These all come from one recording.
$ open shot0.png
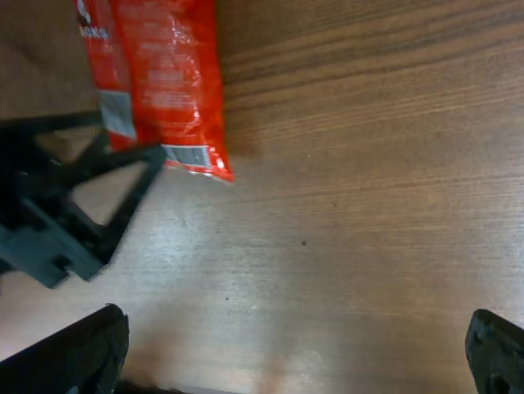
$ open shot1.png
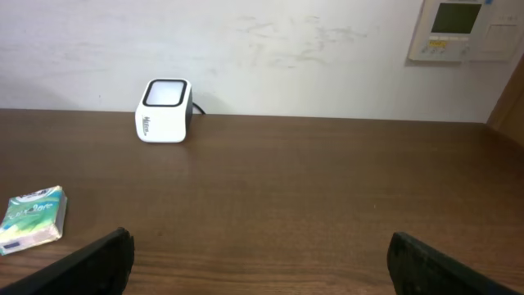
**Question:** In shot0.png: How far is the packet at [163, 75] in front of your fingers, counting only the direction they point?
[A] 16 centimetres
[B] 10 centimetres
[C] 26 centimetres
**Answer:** [A] 16 centimetres

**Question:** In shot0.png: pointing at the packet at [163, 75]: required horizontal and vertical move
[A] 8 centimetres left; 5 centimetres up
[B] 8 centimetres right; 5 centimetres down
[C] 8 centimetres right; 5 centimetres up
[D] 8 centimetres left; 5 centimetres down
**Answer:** [A] 8 centimetres left; 5 centimetres up

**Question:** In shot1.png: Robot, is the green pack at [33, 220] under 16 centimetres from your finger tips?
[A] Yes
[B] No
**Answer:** [B] No

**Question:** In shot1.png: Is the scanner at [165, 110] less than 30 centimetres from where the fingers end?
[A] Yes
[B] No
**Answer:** [B] No

